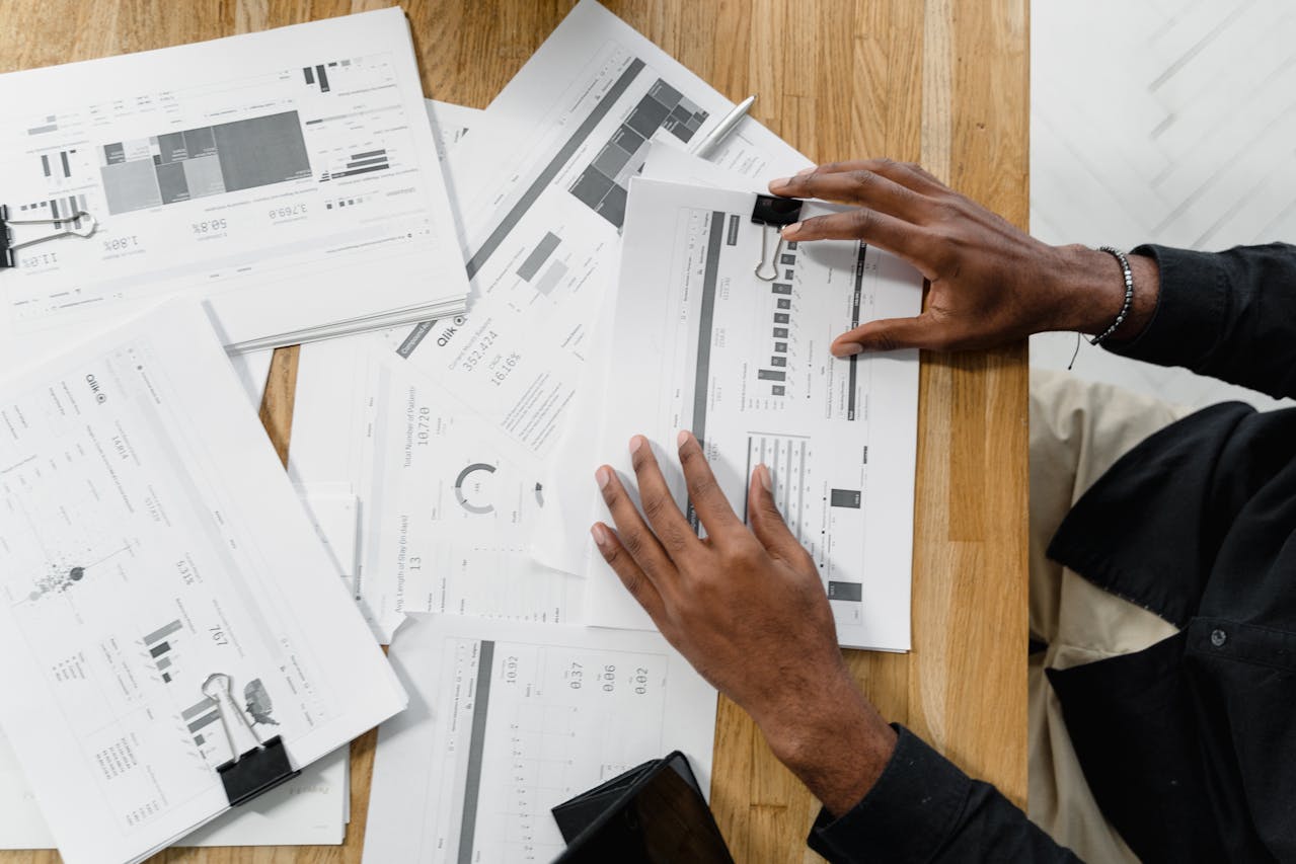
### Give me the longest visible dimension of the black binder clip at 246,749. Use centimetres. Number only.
7.9

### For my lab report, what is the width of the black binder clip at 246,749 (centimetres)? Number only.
4.3

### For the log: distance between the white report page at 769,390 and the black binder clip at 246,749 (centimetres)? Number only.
40.4

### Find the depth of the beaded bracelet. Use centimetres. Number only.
88.9

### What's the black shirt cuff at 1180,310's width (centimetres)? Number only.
7.9

